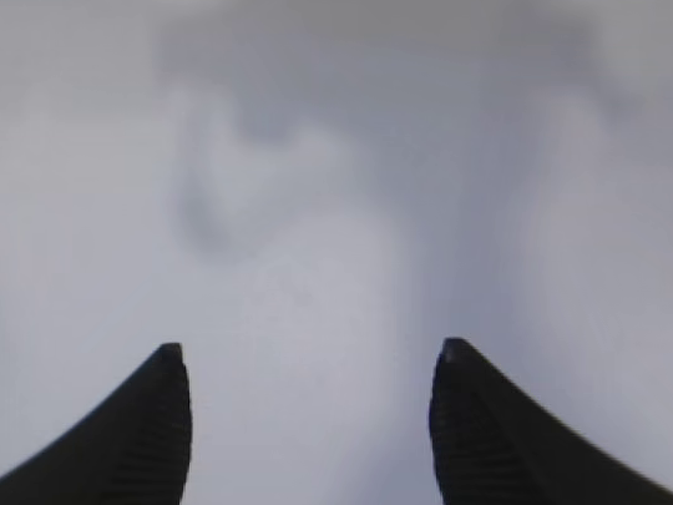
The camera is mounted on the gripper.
Depth of the point at (90, 23) from the viewer? 0.236 meters
How far does the point at (244, 186) lie from the point of view of this shot? 0.250 meters
Compute the depth of the point at (364, 252) in camera coordinates. 0.256 meters
Judge whether the point at (395, 461) lies more than 0.42 meters away from the camera. Write 1 for yes and 0 for no. 0
Let me know the depth of the point at (329, 471). 0.279 meters
